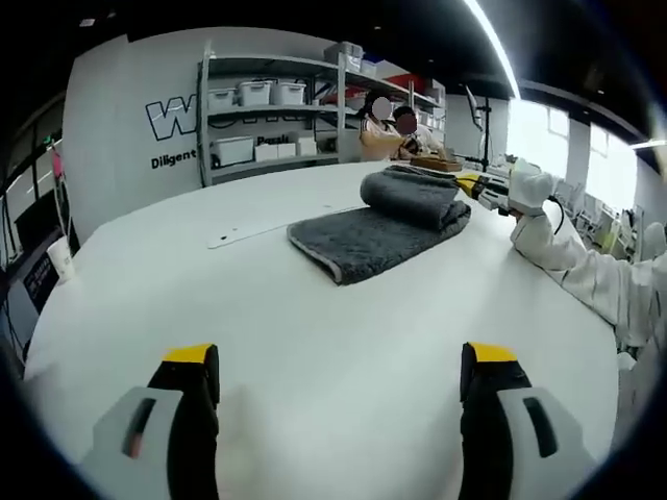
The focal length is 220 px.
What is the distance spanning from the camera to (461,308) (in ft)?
0.638

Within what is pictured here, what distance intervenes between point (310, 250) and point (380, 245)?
92 millimetres

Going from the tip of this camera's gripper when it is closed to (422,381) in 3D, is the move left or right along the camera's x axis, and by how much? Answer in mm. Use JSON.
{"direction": "right", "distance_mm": 64}

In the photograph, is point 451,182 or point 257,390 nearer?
point 257,390

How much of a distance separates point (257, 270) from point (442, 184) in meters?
0.367

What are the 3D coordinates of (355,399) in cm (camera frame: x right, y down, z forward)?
(1.2, 10.0, 12.3)

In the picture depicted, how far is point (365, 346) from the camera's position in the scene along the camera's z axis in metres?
0.164

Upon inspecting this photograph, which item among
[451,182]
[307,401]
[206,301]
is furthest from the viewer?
[451,182]

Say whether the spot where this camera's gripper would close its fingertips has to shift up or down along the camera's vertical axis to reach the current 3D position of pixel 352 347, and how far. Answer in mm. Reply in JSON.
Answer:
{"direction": "down", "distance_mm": 28}

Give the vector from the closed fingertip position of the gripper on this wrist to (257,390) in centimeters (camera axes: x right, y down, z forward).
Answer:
(-5.4, 4.9, 0.1)

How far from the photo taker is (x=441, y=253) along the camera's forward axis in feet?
0.965

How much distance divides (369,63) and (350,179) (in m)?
2.756

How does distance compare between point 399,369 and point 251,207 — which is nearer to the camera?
point 399,369

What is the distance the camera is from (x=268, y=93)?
158.2 cm

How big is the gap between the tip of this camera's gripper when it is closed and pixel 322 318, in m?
0.070

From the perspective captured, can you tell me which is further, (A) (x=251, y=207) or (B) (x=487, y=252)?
(A) (x=251, y=207)

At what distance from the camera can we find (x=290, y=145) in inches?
88.71

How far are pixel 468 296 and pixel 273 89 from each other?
236.5cm

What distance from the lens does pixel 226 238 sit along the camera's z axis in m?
0.335

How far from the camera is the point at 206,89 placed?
1.217m

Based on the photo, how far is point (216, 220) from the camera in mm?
413

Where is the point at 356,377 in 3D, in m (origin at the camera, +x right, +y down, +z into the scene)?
(0.014, 0.092, 0.139)

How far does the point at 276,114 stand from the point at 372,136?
5.173 ft

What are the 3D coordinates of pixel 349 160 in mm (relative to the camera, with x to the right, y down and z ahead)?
(102, -772, 1809)

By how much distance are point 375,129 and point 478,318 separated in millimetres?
1608

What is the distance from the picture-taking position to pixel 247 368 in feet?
0.461

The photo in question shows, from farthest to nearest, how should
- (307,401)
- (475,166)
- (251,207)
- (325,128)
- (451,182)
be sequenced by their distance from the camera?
1. (325,128)
2. (475,166)
3. (251,207)
4. (451,182)
5. (307,401)
